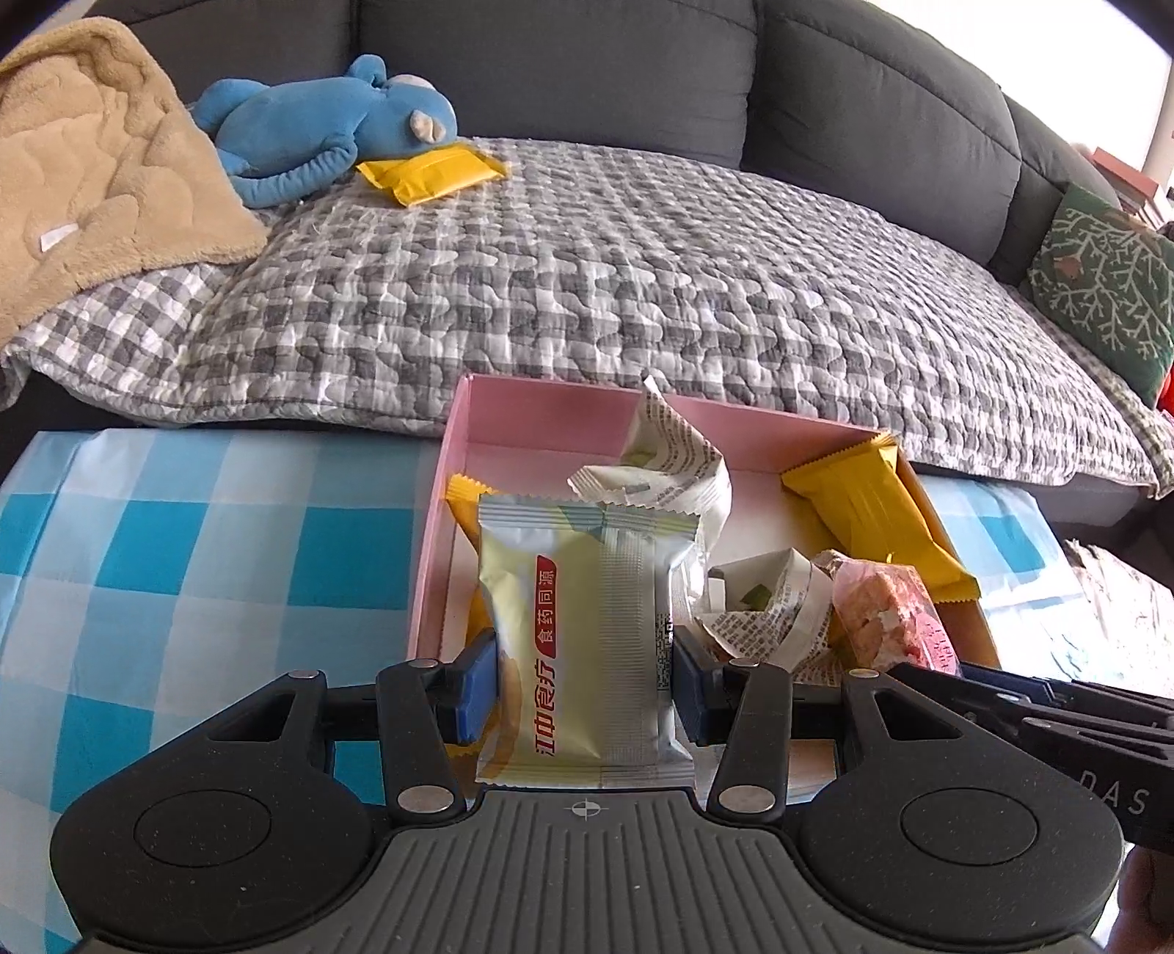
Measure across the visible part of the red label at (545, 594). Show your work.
Physical span ≈ 2.6 cm
Edges: (545, 557), (545, 655)
Span in the image = 655 − 557 = 98 px
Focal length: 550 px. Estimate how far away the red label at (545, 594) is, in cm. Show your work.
Distance = focal length × physical span / span in the image = 550 × 2.6 / 98 = 14.6 cm
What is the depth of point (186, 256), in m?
0.286
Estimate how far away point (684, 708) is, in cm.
11.6
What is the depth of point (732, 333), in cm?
31.8
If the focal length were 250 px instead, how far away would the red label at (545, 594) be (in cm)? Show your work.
Distance = focal length × physical span / span in the image = 250 × 2.6 / 98 = 6.6 cm
